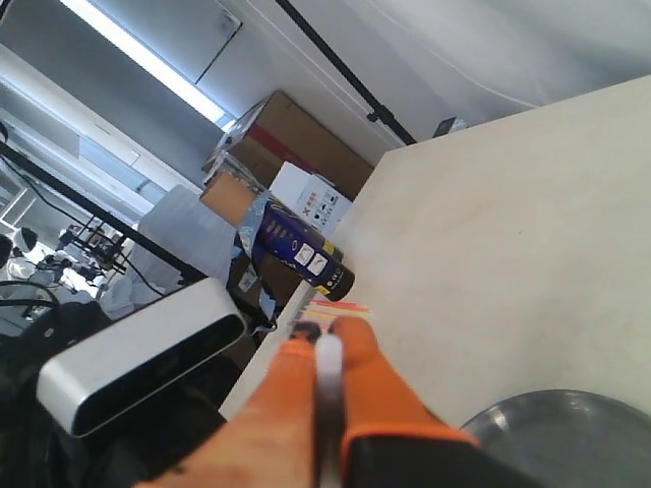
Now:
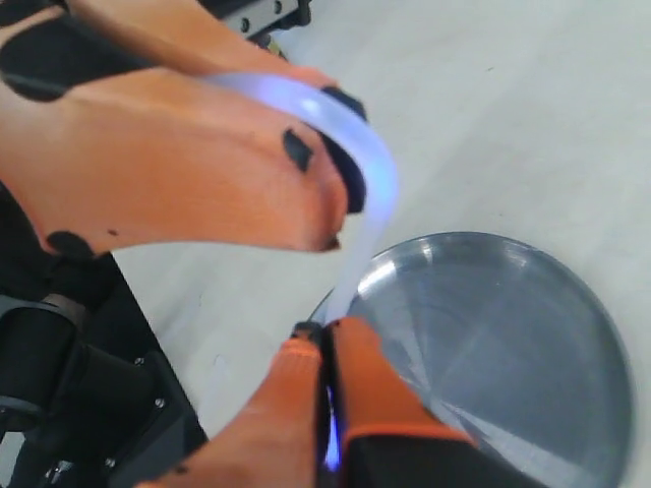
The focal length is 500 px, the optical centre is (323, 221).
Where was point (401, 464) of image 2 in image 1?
on the gripper
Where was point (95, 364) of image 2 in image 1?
out of view
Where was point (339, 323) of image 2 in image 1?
on the gripper
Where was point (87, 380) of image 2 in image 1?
out of view
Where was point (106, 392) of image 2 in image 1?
out of view
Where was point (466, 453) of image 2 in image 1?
on the gripper
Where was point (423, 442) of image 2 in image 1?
on the gripper
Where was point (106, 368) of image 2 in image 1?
out of view
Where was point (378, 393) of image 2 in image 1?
on the gripper
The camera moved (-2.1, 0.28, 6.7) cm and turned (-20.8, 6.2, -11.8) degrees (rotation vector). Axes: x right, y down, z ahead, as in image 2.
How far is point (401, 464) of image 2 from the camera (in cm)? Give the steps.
Match in image 1: it moves with the camera, so can't triangulate
Depth by eye: about 6.3 cm
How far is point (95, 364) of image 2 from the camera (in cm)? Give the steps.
Match in image 1: out of view, so can't triangulate
Depth by eye: about 45.3 cm
